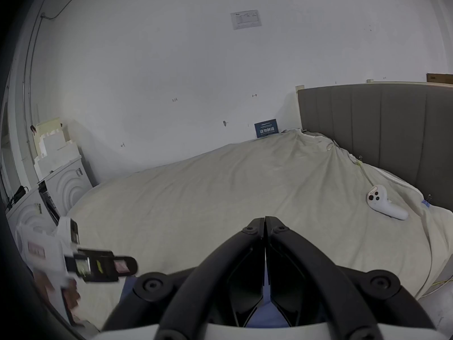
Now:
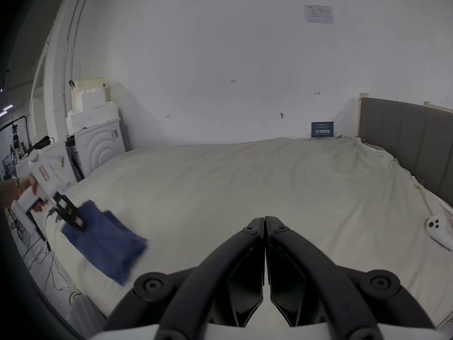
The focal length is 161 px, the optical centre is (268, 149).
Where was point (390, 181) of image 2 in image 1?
[327, 163]
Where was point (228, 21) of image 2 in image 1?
[162, 43]
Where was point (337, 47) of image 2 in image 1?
[267, 47]
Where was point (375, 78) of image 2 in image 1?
[310, 68]
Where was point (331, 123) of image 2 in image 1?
[274, 121]
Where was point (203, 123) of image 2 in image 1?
[155, 145]
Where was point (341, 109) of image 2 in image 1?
[281, 105]
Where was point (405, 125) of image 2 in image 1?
[335, 107]
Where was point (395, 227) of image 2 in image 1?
[330, 207]
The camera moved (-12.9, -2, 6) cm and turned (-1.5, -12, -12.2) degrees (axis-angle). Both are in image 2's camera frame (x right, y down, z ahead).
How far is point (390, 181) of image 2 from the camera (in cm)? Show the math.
Same point in image 1: (327, 163)
Lens distortion: too large to triangulate
Depth by eye ≈ 48.6 cm
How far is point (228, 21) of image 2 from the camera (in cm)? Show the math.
Same point in image 1: (162, 43)
Lens distortion: too large to triangulate
Depth by eye ≈ 94.1 cm
